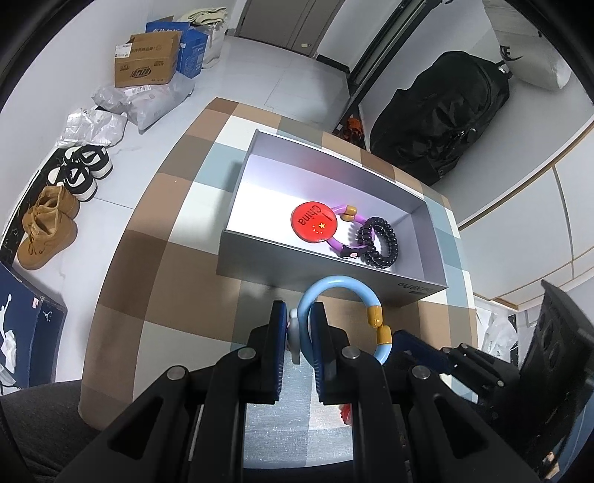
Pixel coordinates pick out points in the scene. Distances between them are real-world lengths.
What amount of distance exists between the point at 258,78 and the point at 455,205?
132.1cm

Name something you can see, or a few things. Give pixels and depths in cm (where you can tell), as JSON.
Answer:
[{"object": "purple bracelet", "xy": [349, 216]}, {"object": "grey box", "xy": [297, 267], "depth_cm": 14.0}, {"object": "black backpack", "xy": [441, 112], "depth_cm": 35.0}, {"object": "black coil band", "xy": [378, 242]}, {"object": "red China badge", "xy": [314, 223], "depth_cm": 20.3}, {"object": "light blue bracelet", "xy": [334, 285]}]

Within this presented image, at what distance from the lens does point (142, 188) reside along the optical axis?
23.08 inches

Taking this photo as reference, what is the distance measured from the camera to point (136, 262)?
0.14 meters

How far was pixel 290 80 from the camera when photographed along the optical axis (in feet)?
4.04

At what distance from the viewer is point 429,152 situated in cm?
43.2

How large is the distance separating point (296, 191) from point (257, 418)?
19.4cm

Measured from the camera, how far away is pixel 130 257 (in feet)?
0.45

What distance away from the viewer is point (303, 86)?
1.25 m

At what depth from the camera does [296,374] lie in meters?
0.15

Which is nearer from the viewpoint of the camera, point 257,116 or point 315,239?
point 315,239

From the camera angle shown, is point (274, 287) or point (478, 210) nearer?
point (274, 287)

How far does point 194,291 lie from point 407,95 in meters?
0.66

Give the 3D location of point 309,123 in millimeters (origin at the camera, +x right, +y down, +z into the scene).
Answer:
(69, -668, 1039)

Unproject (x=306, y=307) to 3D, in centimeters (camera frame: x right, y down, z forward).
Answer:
(0.5, 2.8, 11.9)

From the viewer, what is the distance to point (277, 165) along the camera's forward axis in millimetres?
185

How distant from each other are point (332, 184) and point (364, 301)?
11.9cm

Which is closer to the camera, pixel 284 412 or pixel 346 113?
pixel 284 412
